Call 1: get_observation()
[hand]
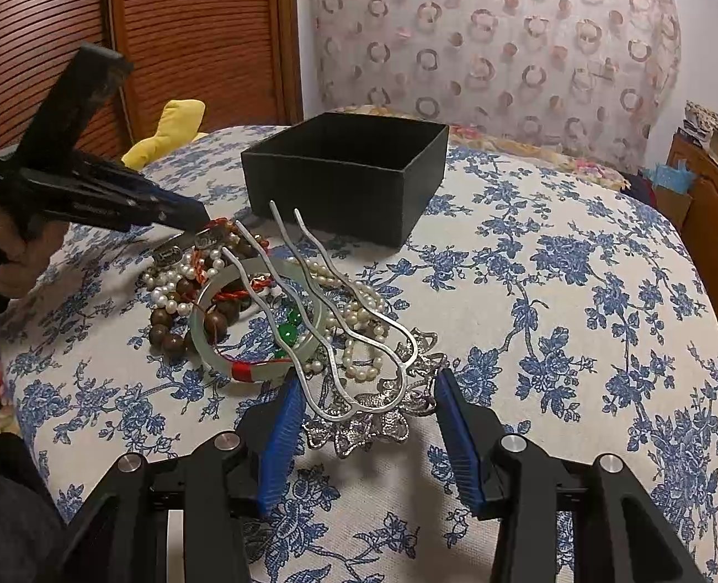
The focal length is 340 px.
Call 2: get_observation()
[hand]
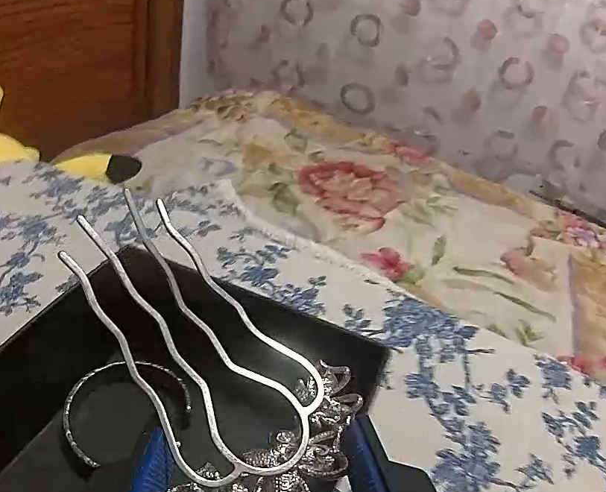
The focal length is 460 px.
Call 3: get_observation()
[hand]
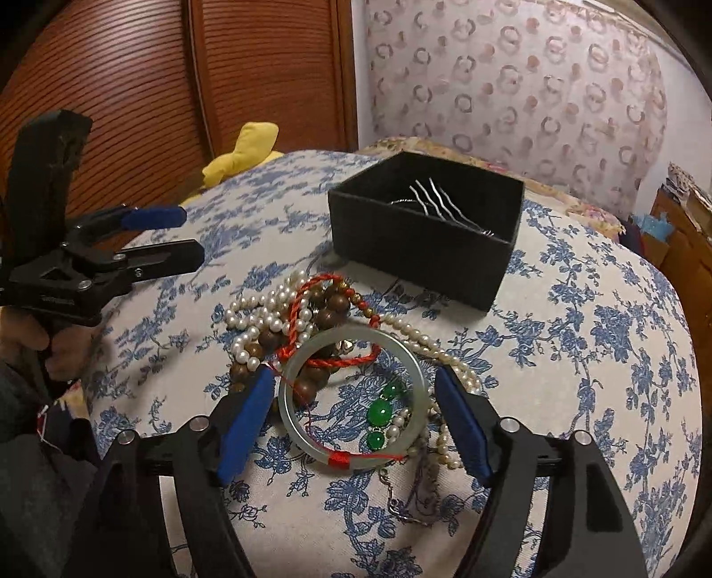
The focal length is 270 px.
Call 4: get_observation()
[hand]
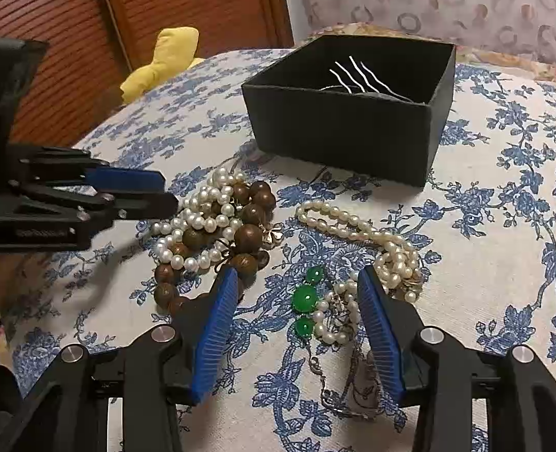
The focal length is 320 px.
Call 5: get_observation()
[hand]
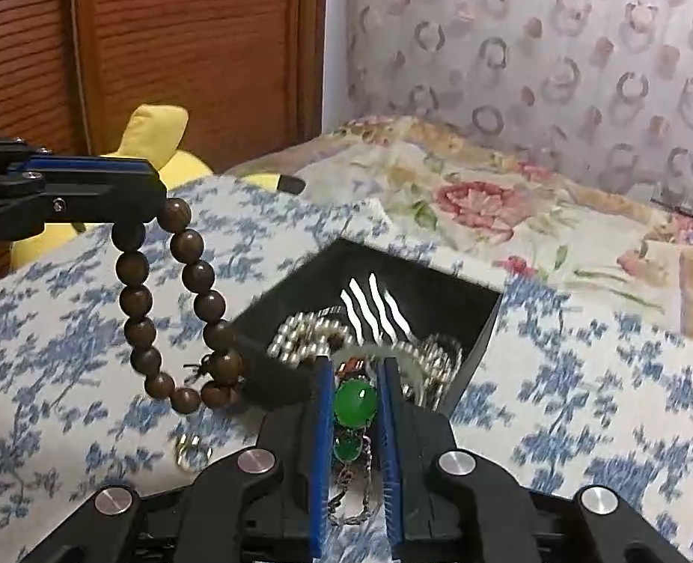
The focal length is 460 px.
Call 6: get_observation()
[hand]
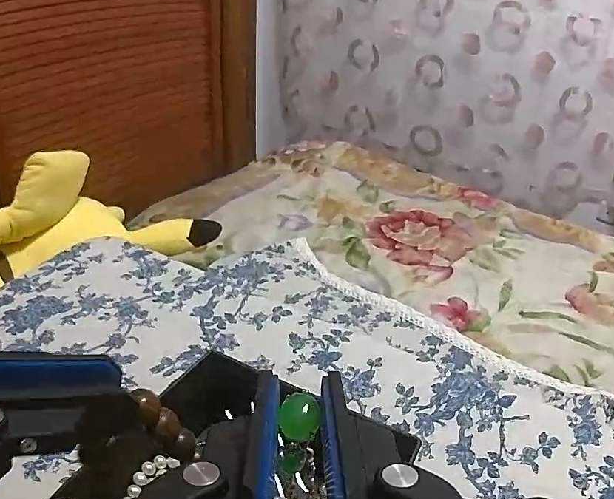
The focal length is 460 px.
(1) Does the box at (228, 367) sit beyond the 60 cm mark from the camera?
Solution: Nope.
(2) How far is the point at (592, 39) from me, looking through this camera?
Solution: 144.2 cm.
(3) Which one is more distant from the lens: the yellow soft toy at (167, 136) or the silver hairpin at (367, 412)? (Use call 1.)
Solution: The yellow soft toy.
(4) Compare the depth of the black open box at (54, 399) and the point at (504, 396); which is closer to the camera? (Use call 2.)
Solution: The black open box at (54, 399).
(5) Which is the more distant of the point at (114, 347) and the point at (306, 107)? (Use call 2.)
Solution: The point at (306, 107).
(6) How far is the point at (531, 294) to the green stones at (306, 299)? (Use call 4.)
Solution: 11.3 cm.
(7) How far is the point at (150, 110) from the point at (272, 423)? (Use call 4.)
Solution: 38.0 cm.
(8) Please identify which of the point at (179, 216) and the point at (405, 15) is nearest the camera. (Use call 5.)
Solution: The point at (179, 216).
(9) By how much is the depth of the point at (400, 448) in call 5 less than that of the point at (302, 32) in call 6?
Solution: 197.7 cm.
